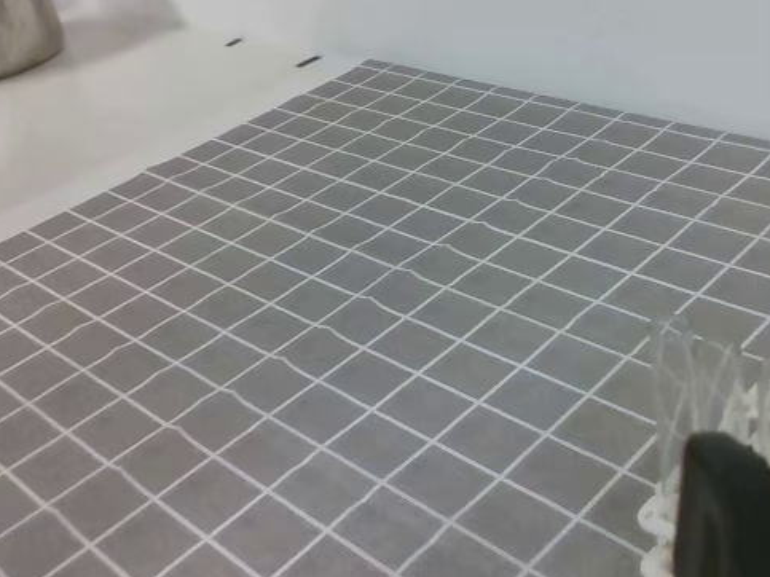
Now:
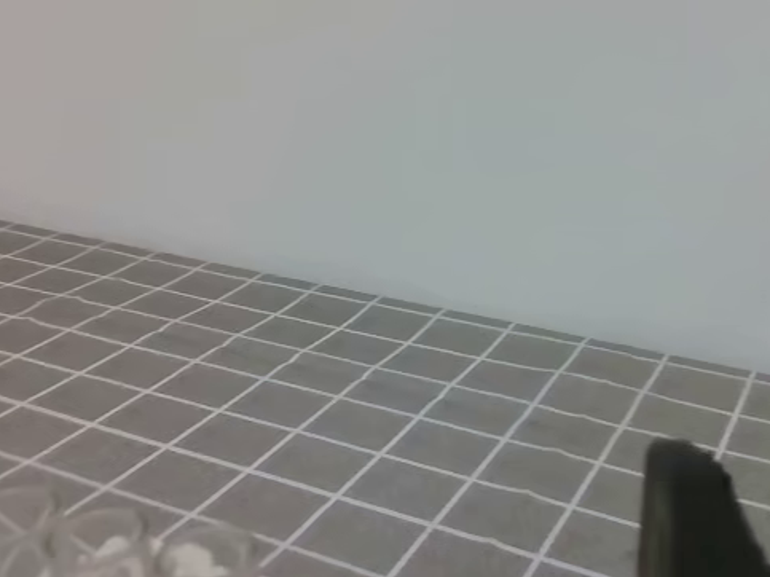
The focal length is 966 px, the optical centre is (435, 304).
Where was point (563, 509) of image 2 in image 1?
out of view
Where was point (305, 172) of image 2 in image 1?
out of view
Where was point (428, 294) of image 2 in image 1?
out of view
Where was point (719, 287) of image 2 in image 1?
out of view
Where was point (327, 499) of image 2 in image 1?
out of view
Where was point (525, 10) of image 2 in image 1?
out of view
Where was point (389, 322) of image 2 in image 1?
out of view
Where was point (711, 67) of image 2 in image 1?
out of view
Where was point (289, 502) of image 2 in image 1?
out of view
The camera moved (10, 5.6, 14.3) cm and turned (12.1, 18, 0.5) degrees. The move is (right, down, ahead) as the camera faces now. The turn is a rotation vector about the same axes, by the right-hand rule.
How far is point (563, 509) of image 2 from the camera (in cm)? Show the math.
Match in image 1: out of view, so can't triangulate
Depth by eye ≈ 42.2 cm
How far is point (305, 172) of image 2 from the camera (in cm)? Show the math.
Match in image 1: out of view, so can't triangulate
Depth by eye ≈ 64.3 cm
